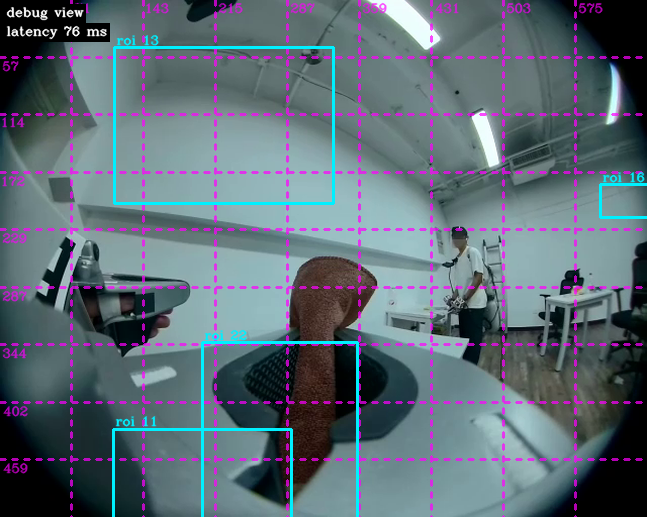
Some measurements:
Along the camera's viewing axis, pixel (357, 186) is 161 cm out.
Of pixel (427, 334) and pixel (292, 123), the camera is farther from pixel (292, 123).
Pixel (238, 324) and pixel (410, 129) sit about 308 cm from each other.
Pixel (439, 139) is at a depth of 170 cm.
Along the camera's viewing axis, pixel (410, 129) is 167 cm out.
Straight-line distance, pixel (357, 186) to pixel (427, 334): 154 cm.
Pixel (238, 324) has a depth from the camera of 94 cm.
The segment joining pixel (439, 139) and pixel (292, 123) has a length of 221 cm.
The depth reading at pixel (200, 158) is 86 cm.
